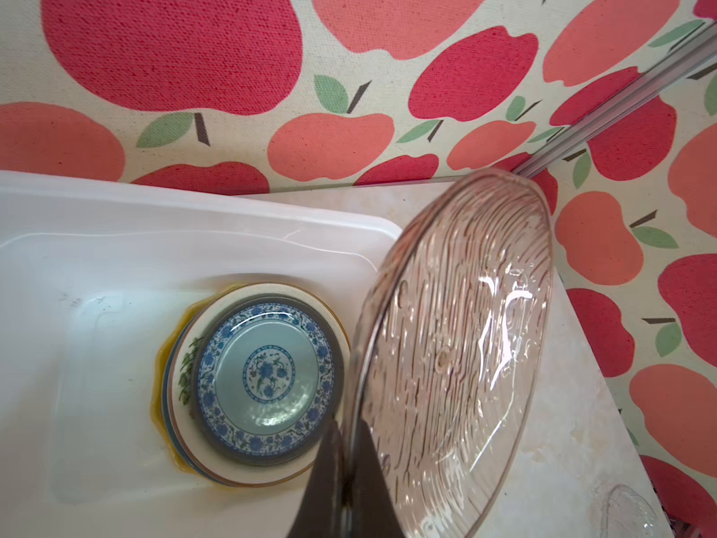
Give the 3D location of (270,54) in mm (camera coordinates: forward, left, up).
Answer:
(266, 81, 182)

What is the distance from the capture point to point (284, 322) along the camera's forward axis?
1.082 ft

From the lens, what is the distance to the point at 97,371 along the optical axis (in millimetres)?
290

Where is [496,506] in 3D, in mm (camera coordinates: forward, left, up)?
(438, -193, -312)

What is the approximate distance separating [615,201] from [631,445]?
1.429 feet

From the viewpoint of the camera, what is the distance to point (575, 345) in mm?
618

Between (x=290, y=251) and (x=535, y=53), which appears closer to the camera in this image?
(x=290, y=251)

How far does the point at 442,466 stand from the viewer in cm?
14.3

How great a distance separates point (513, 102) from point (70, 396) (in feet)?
2.178

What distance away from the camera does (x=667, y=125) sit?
539 millimetres

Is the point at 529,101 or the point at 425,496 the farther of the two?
the point at 529,101

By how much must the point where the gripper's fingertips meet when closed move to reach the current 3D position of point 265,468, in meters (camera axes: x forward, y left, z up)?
(0.182, 0.082, -0.123)

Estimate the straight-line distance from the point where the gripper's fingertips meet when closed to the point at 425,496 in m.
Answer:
0.071

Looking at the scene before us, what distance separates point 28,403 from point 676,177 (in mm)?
906

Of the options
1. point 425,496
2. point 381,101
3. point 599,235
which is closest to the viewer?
point 425,496

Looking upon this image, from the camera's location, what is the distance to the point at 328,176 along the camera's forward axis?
47.5 cm

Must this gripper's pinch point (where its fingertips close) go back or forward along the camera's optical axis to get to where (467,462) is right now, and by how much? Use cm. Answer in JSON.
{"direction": "forward", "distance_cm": 5.6}

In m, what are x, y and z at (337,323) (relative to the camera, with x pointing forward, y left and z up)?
(0.339, 0.025, -0.057)

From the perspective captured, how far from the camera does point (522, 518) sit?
1.479 feet

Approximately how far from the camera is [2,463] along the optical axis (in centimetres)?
21.0

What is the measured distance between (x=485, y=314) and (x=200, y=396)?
26.2cm

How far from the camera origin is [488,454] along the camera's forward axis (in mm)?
157

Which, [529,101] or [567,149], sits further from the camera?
[567,149]

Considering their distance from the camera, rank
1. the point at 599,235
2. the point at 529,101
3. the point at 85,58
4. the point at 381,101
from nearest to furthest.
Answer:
the point at 85,58 → the point at 381,101 → the point at 529,101 → the point at 599,235

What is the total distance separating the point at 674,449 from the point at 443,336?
0.793 meters

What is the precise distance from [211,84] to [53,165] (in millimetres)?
176

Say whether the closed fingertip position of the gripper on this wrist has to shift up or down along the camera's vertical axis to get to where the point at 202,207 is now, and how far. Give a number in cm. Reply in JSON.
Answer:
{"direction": "up", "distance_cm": 9.0}
